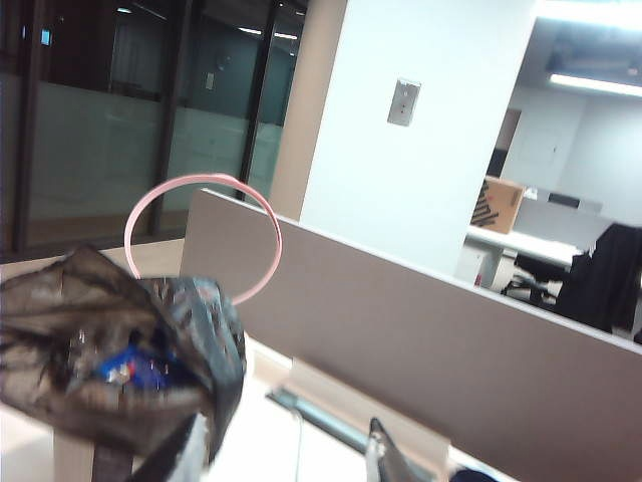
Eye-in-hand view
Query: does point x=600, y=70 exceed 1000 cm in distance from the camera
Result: Nope
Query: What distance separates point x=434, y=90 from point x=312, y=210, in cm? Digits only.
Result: 91.6
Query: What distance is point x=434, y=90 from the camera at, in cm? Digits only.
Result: 245.4
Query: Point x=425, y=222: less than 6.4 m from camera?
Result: Yep
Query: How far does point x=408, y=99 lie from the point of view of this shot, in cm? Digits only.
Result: 242.6
